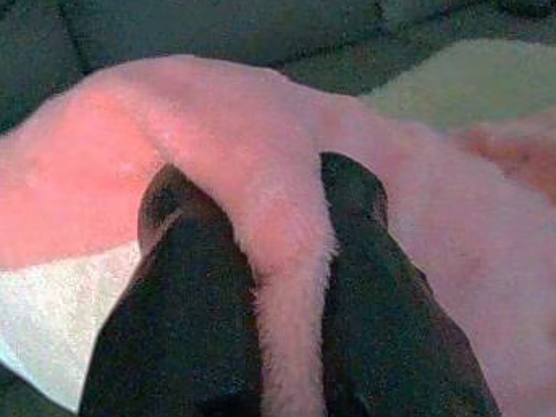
In the real scene, point 215,209 and point 183,126 are separated by 0.020 meters, point to point.
The actual distance between point 63,10 and point 58,128 is close to 0.708 meters.
The distance between the lens and point 58,128 is 0.130 meters.
